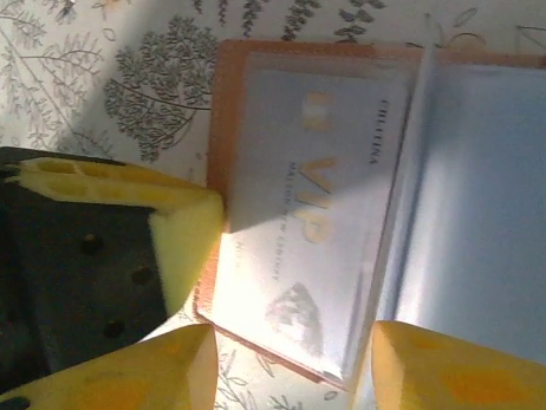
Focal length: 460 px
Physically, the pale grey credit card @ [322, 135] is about 9.0 cm in length.
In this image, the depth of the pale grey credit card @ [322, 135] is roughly 13.8 cm.
